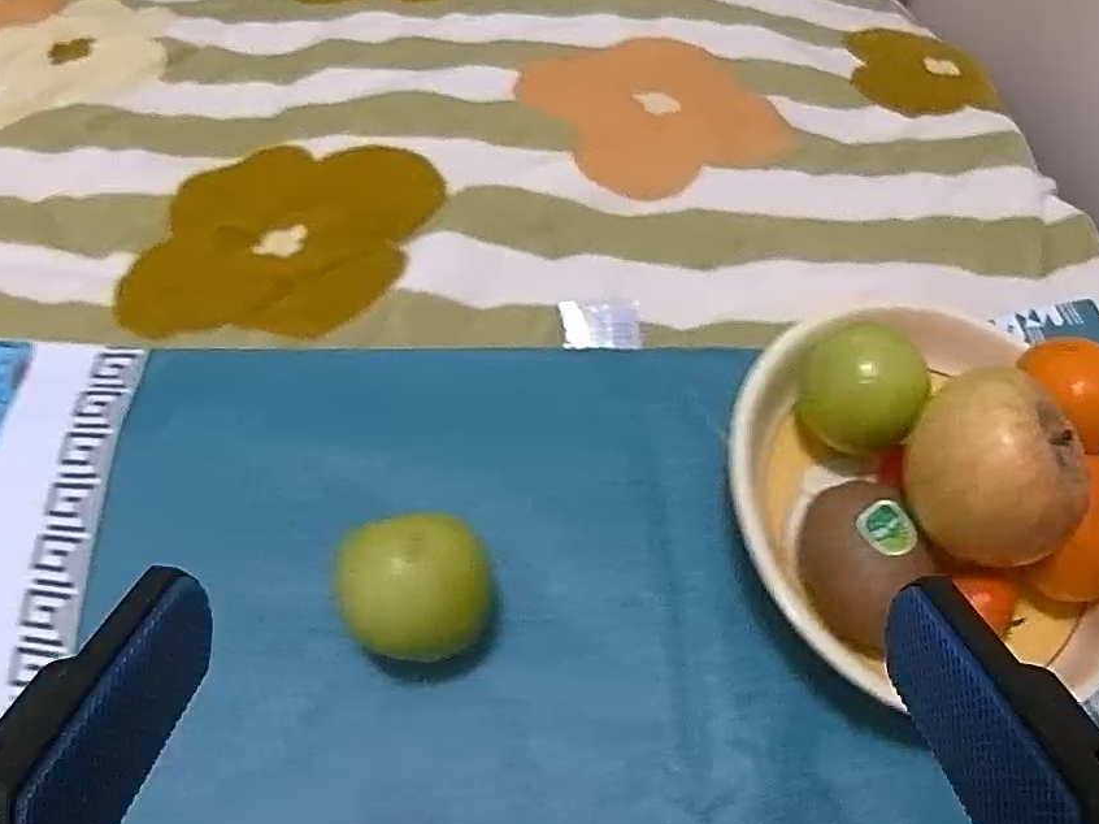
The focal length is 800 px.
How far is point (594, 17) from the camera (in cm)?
90.9
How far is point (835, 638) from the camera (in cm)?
24.2
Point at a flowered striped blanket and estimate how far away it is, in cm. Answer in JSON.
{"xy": [387, 129], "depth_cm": 74.4}
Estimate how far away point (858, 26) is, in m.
0.993
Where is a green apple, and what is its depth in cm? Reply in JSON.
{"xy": [416, 575], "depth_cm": 23.6}
